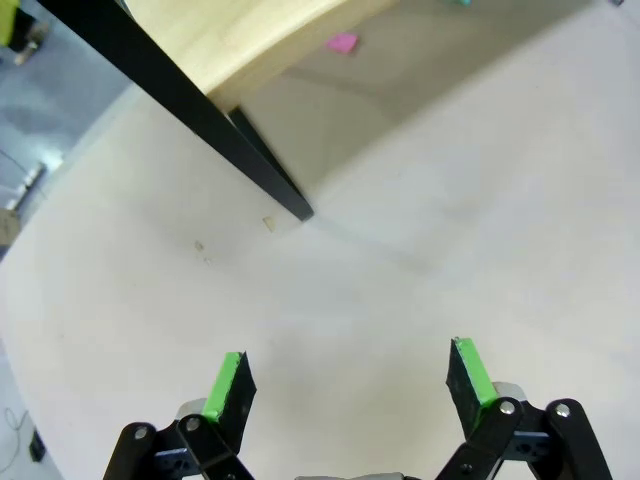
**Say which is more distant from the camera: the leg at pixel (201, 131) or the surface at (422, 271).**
surface at (422, 271)

